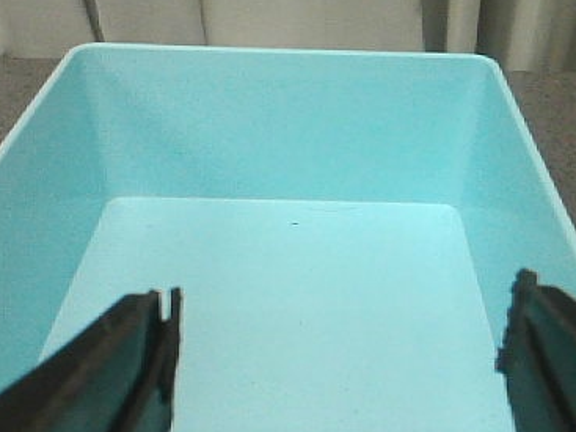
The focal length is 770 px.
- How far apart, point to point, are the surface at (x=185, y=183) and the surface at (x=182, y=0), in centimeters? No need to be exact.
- 20 centimeters
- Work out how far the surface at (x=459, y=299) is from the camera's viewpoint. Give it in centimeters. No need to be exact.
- 41 centimeters
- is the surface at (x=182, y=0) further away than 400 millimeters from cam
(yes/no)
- yes
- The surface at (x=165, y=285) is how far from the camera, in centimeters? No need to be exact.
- 42 centimeters
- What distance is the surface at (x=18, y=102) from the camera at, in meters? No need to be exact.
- 0.60 meters
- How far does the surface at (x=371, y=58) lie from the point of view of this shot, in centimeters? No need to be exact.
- 43 centimeters
